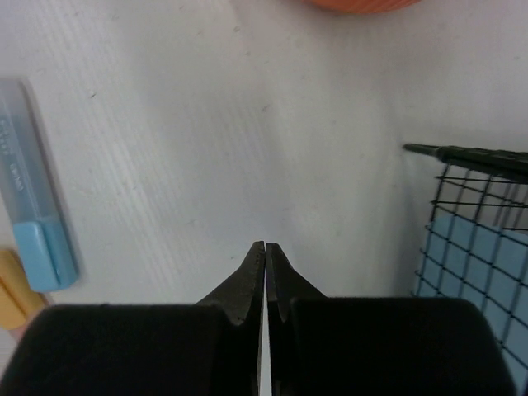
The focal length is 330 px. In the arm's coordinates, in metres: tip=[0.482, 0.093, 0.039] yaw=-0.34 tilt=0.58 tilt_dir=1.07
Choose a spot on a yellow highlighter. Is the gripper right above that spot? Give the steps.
Yellow highlighter: at (16, 297)
Spot straight below the gripper: (255, 217)
Gap right in the picture: about -0.138 m
Gap up in the picture: about -0.039 m
Picture right, in the arm's axes = (cos(yaw), sin(yaw)) = (cos(-0.34), sin(-0.34)) = (0.943, -0.333)
Picture up, in the arm's axes = (-sin(yaw), cos(yaw)) = (0.333, 0.943)
Move = gap right * picture right + gap up * picture up = -0.138 * (0.943, -0.333) + (-0.039) * (0.333, 0.943) = (-0.143, 0.009) m
New position = tip + move = (0.482, 0.093) + (-0.143, 0.009) = (0.339, 0.102) m
Distance to move = sqrt((-0.143)^2 + 0.009^2) = 0.143 m
Lined up (within 0.02 m)? 0.143 >= 0.02, so no
